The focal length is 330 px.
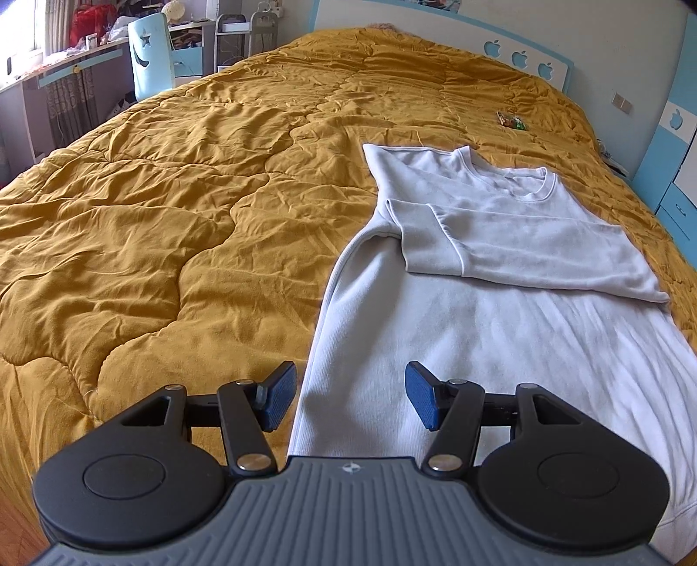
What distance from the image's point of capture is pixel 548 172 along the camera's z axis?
47.4cm

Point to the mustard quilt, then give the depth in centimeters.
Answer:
(153,218), 27.0 centimeters

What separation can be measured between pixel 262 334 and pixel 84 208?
27.7 centimetres

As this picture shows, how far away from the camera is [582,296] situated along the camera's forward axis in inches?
11.36

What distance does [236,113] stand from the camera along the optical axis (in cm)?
52.6

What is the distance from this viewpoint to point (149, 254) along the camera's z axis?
0.768ft

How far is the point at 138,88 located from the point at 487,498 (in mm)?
1513

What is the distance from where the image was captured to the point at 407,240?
11.58 inches

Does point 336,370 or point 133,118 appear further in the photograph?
point 133,118

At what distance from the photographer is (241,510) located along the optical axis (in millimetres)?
45

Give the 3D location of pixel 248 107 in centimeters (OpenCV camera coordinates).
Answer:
(-20.6, -37.2, 56.2)

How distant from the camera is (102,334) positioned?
161 mm

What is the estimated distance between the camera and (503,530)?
3.9 cm

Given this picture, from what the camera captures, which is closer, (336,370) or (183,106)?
(336,370)

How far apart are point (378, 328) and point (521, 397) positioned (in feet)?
0.442

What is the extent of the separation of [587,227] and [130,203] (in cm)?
62.8

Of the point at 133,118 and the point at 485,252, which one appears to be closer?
the point at 485,252

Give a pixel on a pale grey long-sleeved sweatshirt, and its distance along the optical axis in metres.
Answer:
[501, 314], 0.255 metres

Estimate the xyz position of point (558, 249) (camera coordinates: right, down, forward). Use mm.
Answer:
(265, -53, 350)
